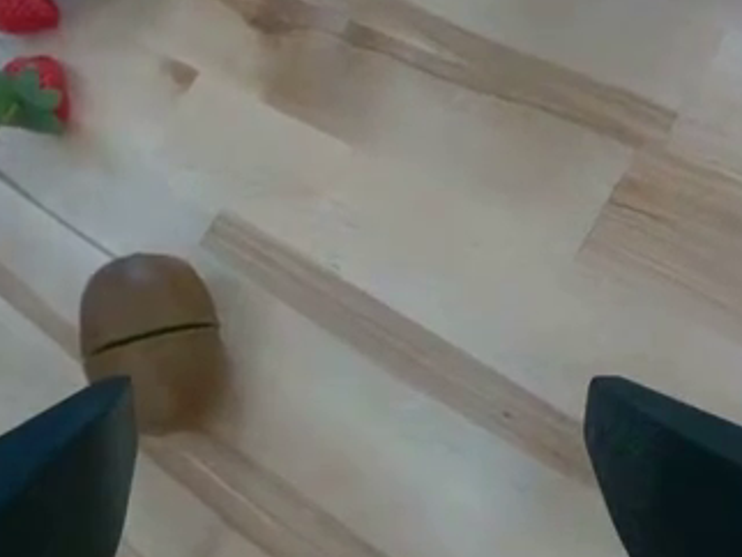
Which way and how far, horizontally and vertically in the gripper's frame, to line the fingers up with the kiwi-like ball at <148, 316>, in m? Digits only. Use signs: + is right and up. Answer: -0.066, -0.046
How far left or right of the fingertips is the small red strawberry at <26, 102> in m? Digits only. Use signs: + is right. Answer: -0.134
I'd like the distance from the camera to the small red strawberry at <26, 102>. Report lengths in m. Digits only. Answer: 0.320
